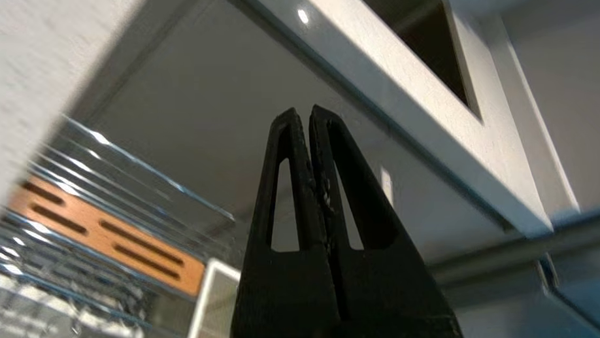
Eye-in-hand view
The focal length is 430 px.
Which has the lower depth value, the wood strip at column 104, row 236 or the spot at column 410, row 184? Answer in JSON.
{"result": "wood strip at column 104, row 236"}

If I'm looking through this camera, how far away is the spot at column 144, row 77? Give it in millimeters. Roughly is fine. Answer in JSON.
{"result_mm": 551}

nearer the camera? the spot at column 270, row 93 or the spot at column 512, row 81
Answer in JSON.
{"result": "spot at column 270, row 93"}

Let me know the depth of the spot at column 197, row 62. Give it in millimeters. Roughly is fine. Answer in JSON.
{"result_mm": 524}

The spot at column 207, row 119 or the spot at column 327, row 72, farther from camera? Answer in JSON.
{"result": "spot at column 207, row 119"}

